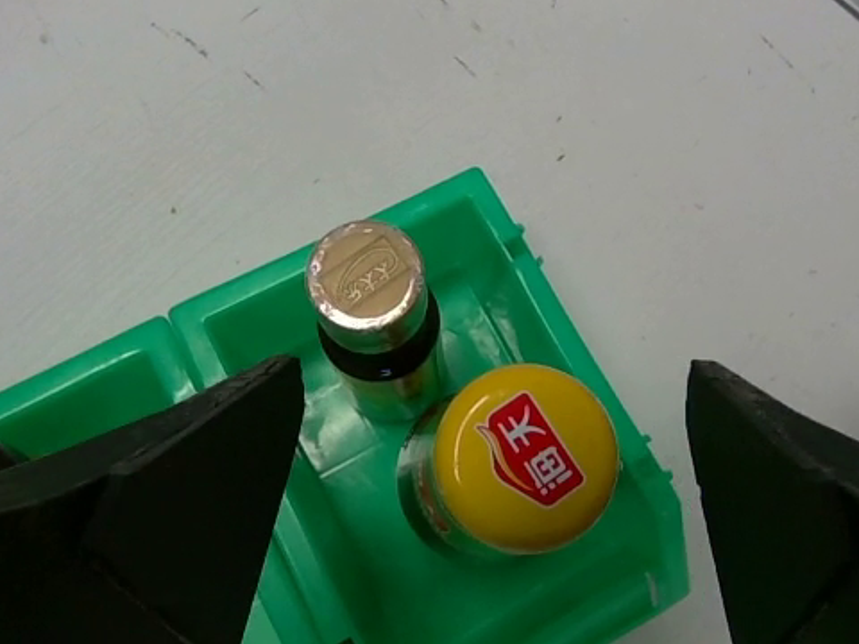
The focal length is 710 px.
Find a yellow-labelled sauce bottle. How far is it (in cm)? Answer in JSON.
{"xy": [507, 469], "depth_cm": 12.1}
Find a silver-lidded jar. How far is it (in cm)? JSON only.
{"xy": [373, 299], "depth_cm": 16.4}
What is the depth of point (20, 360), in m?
0.295
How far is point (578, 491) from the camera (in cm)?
12.2
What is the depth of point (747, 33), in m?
0.386
